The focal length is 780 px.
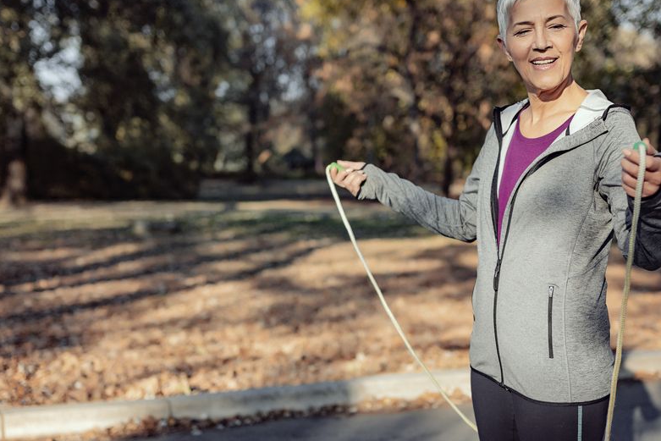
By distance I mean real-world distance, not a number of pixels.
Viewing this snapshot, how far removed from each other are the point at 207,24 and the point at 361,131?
12.9m

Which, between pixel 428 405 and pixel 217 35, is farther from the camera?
pixel 217 35

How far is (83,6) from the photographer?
15.7 meters

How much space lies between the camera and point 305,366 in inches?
246

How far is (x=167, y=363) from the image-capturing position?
247 inches

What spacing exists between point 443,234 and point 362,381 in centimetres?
332

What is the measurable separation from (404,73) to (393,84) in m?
4.10

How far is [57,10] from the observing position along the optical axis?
1649 centimetres

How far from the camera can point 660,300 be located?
8662 millimetres

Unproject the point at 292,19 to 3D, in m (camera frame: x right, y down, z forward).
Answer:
(-2.10, -11.06, 43.86)

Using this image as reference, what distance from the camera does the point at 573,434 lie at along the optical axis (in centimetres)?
200

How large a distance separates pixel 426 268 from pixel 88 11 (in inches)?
357

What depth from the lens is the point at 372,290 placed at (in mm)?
9281

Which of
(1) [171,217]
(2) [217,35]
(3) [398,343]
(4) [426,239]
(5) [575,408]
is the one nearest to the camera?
(5) [575,408]

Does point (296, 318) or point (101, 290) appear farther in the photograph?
point (101, 290)

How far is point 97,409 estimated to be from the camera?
16.6ft

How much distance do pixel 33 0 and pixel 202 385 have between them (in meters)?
14.5

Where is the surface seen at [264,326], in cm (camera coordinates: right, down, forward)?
(-65, 104, 760)

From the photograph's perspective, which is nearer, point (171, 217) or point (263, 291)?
point (263, 291)

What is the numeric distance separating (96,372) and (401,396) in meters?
2.39

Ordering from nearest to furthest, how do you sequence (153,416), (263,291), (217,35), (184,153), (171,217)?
(153,416)
(263,291)
(171,217)
(217,35)
(184,153)

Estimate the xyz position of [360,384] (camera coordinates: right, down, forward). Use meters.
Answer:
(0.21, 1.18, 5.55)

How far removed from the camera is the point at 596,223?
6.50 feet
